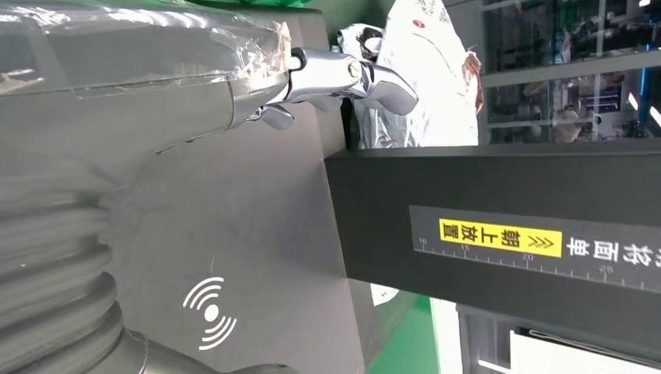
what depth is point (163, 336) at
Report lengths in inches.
around 9.1 inches

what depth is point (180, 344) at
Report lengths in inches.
around 9.5 inches

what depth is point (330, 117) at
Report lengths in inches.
around 14.9 inches

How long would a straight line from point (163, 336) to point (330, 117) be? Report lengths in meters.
around 0.262 meters

